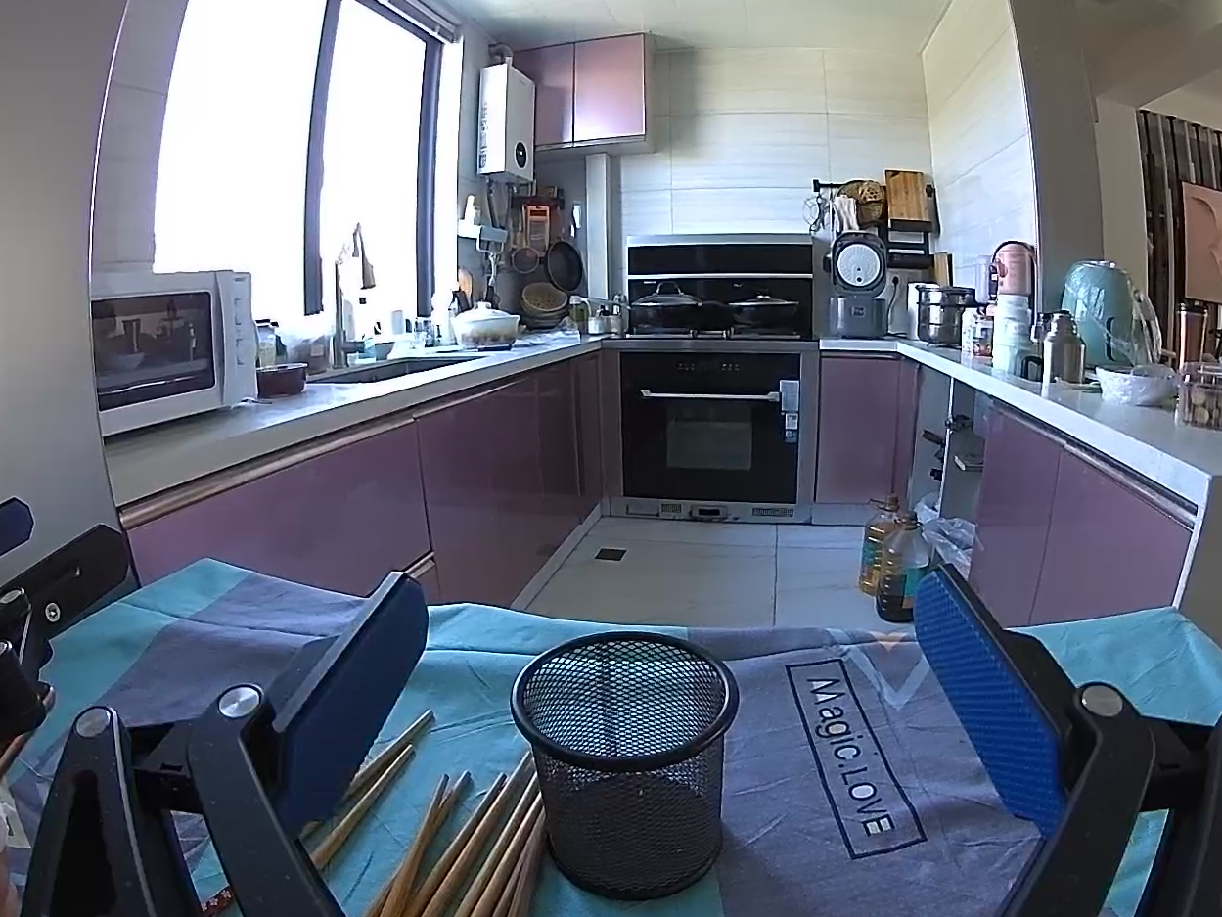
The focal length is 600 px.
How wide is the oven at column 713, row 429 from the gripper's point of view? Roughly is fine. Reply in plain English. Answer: Best guess: 0.80 m.
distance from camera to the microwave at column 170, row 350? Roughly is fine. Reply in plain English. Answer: It's about 0.73 m away.
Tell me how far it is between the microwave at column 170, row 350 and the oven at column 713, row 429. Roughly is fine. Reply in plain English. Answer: I'd say 2.03 m.
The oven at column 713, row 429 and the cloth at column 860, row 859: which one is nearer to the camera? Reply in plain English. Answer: Pretty sure it's the cloth.
